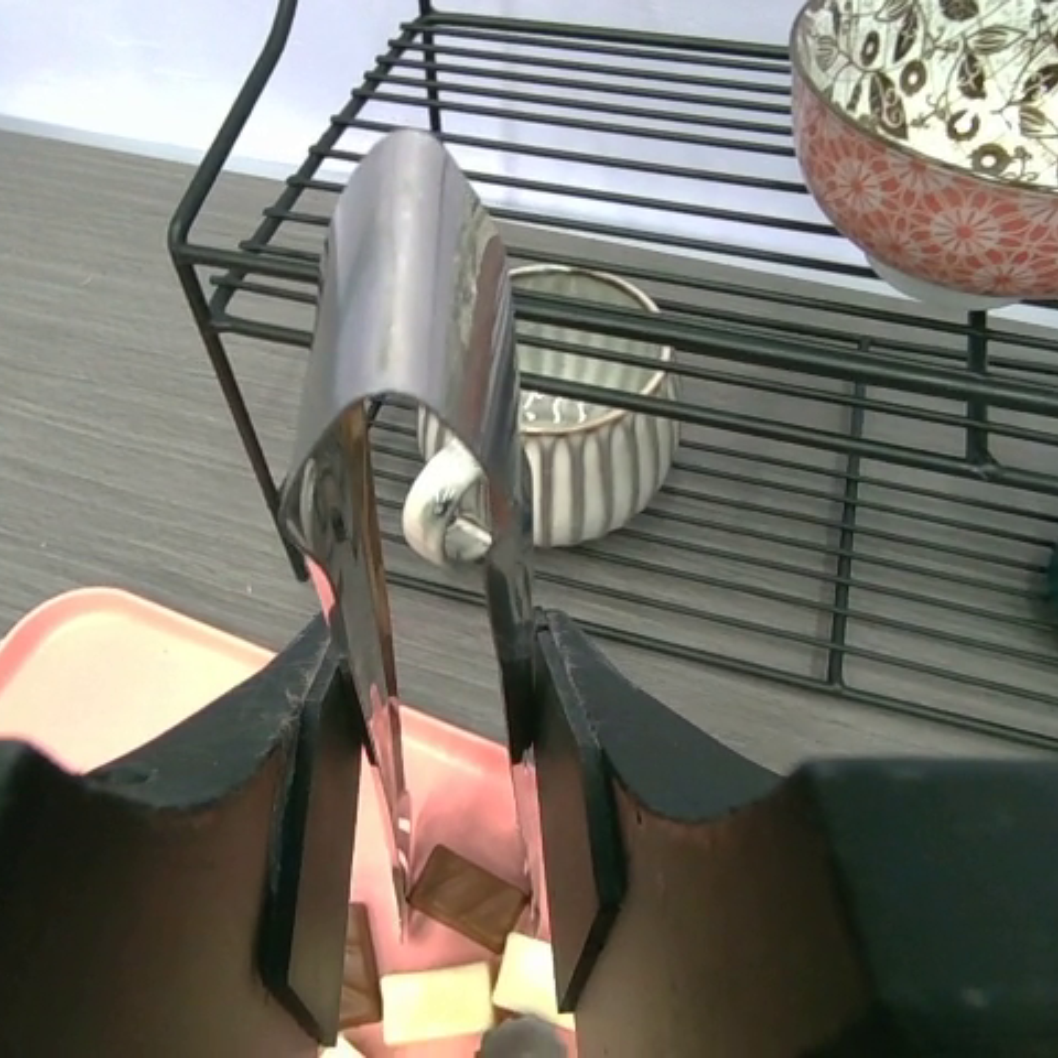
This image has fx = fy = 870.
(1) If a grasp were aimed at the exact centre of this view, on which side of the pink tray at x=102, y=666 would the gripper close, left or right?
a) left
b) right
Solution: b
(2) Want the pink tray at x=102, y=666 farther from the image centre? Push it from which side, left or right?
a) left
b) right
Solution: b
